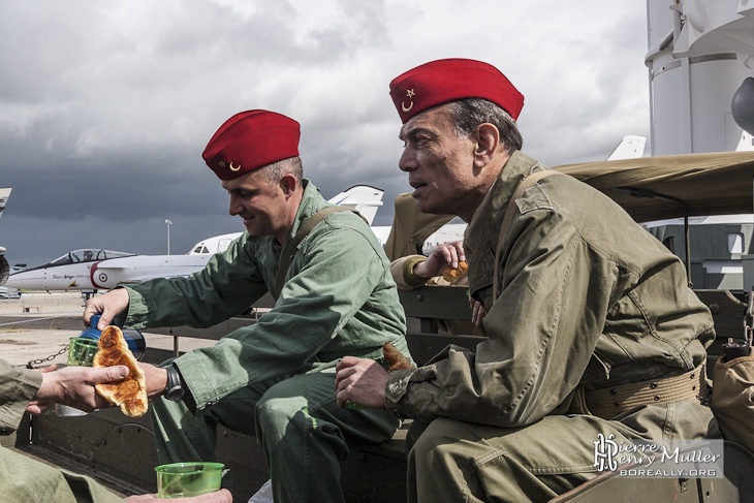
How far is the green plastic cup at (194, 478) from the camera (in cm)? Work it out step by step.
Edges: (156, 477), (225, 474)
Actual size ≈ 17.4 cm
Size in the image = √((225 - 156)² + (477 - 474)²) = 69 px
Focal length ≈ 680 px
Depth = focal length · actual size / size in the image = 680 · 17.4 / 69 = 171.5 cm
